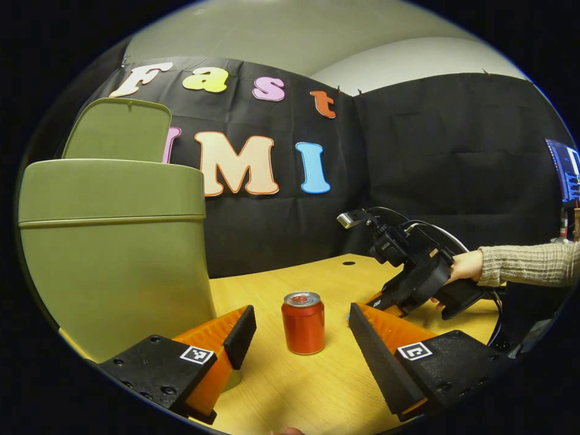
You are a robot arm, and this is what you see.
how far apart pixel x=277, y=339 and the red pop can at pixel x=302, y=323 115 millimetres.
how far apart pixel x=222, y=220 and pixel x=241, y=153 305 millimetres.
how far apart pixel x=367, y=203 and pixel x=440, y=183 440 millimetres.
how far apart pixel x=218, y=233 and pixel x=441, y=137 1256 millimetres.
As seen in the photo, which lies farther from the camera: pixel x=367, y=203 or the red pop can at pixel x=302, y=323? Pixel x=367, y=203.
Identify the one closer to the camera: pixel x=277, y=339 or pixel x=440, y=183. Pixel x=277, y=339.
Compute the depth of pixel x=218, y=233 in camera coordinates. 663 millimetres.
